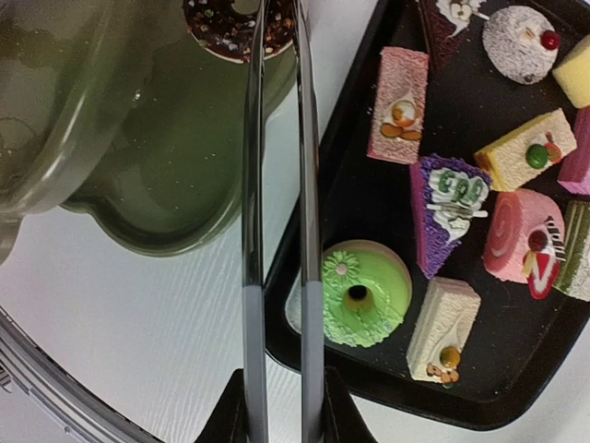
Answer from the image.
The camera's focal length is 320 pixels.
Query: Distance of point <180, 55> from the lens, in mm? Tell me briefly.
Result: Maybe 207 millimeters.
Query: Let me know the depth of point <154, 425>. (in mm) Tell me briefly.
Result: It's roughly 279 millimeters from the lens.
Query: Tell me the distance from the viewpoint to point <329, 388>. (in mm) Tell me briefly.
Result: 70 millimeters.
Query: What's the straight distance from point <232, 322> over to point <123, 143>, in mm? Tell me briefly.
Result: 169 millimeters or so.
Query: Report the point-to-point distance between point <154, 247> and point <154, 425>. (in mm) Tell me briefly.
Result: Roughly 218 millimeters.
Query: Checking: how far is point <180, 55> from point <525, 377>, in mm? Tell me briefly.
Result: Best guess: 377 millimeters.
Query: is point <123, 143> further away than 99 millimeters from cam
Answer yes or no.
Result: yes
